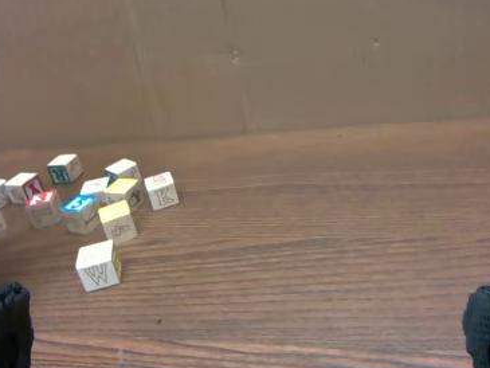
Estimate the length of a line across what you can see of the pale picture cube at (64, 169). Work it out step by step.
Actual size ≈ 4.3 cm
Endpoints: (49, 169), (82, 169)
Size in pixels = 82 - 49 = 33 px
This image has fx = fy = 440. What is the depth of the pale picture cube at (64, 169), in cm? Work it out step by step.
Depth = focal length * actual size / size in pixels = 440 * 4.3 / 33 = 57.3 cm
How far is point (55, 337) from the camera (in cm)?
34.5
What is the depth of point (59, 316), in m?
0.367
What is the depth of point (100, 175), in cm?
61.3
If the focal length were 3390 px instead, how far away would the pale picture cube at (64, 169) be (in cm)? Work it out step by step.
Depth = focal length * actual size / size in pixels = 3390 * 4.3 / 33 = 441.7 cm
